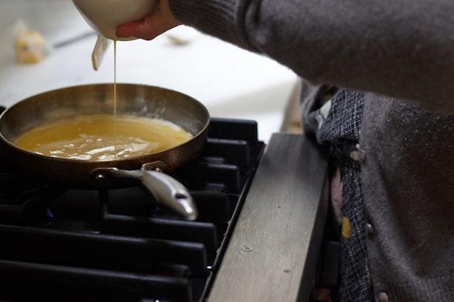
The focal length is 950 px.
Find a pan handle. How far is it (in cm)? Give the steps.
Pixel: (155, 187)
Endpoints: (96, 169), (195, 204)
Size in the image = √((195 − 96)² + (204 − 169)²) = 105 px
Physical size ≈ 10.5 cm
Distance = focal length × physical size / size in the image = 950 × 10.5 / 105 = 95.0 cm
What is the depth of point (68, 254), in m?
1.008
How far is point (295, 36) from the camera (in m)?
0.921
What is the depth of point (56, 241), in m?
1.010
